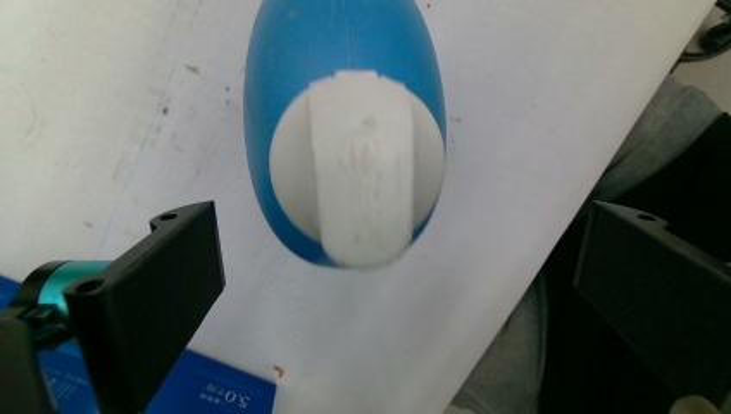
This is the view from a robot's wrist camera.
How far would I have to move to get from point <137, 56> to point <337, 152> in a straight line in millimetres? 230
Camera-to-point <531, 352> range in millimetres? 427
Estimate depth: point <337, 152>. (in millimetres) 63
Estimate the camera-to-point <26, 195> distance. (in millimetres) 242
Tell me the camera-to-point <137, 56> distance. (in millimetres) 229
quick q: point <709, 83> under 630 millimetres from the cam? nope
